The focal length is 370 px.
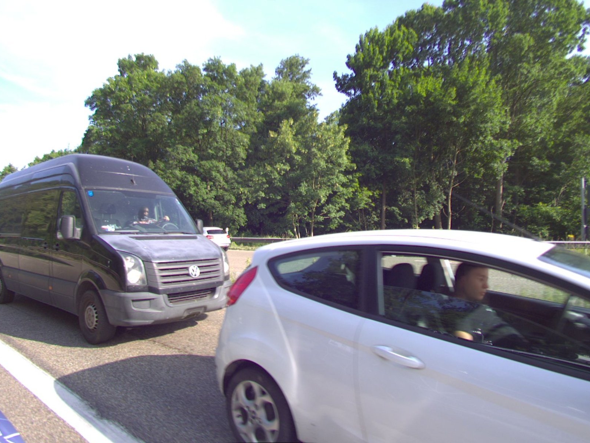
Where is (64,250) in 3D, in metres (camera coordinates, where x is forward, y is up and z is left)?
(5.06, -0.41, 3.29)

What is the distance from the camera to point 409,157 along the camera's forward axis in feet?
109

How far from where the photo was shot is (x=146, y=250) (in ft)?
14.8

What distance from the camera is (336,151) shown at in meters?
27.3

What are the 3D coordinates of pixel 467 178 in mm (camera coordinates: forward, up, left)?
(40199, 4380, -18216)

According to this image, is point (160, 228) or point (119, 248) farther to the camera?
point (160, 228)

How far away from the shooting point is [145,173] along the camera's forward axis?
6.22 m

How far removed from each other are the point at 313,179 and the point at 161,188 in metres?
23.7

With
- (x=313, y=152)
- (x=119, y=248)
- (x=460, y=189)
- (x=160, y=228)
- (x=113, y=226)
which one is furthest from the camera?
(x=460, y=189)

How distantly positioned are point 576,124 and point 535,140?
10.3 metres

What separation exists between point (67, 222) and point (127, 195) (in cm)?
184

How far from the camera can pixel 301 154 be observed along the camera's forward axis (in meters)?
28.2

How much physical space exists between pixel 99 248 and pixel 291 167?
923 inches

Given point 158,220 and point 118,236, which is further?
point 158,220

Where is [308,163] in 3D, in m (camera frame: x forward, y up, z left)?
(28.97, 4.44, -1.04)

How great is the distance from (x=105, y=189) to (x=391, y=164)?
1159 inches

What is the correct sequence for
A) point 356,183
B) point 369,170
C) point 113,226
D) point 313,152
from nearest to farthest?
point 113,226
point 313,152
point 356,183
point 369,170

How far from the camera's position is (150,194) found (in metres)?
5.89

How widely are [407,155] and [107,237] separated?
32407 millimetres

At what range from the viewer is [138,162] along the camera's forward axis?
21.4ft

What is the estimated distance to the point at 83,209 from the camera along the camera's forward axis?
4961mm

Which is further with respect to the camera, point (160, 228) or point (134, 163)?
point (134, 163)

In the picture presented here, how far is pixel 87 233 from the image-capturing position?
467 centimetres
